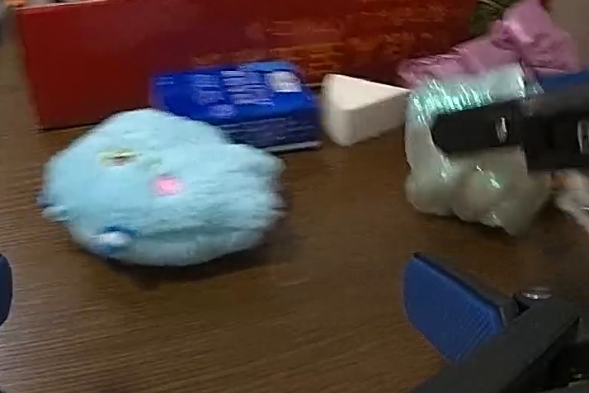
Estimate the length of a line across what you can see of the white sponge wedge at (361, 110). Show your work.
Physical span: about 3.2 cm
Opposite edges: (357, 142), (366, 81)
Apparent span = sqrt((366 - 357)^2 + (142 - 81)^2) = 62 px
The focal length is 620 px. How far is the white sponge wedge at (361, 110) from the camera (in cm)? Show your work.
Distance = focal length * physical span / apparent span = 620 * 3.2 / 62 = 32.0 cm
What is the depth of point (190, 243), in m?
0.213
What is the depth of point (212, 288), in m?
0.218
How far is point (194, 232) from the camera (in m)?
0.212
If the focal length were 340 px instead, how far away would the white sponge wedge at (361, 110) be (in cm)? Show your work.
Distance = focal length * physical span / apparent span = 340 * 3.2 / 62 = 17.5 cm
